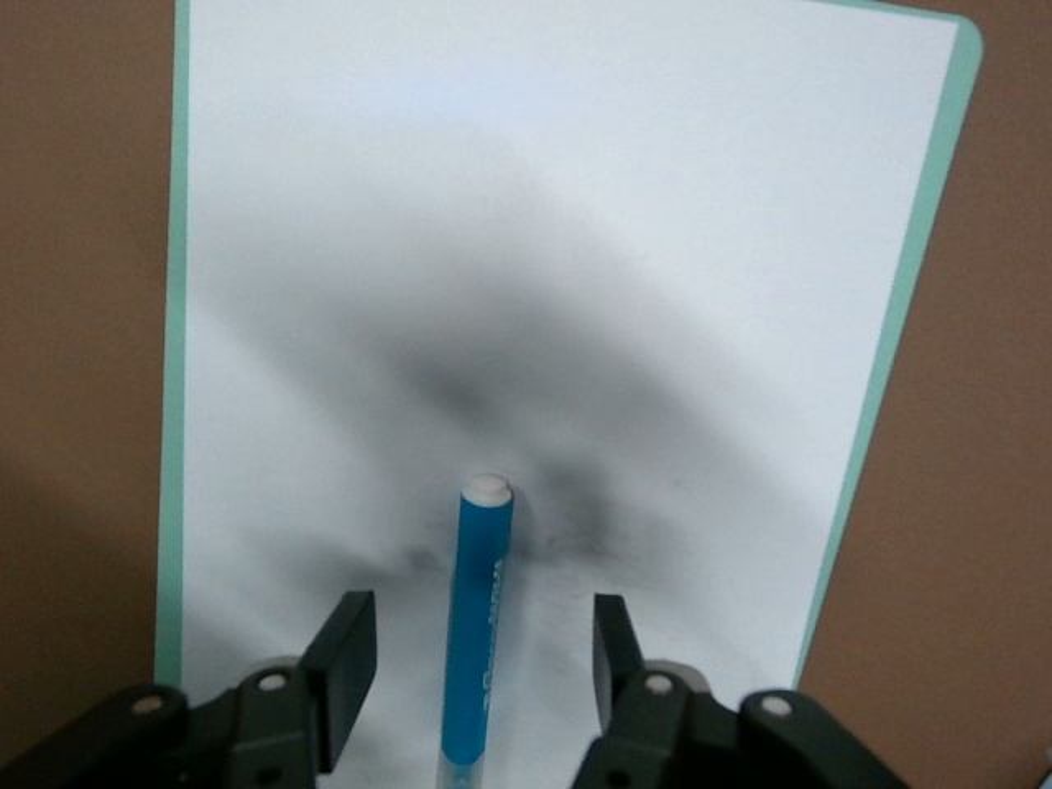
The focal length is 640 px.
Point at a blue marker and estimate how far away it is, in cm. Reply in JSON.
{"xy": [479, 617], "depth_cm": 19.9}
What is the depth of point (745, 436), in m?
0.198
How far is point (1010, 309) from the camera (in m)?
0.190
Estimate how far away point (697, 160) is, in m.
0.181
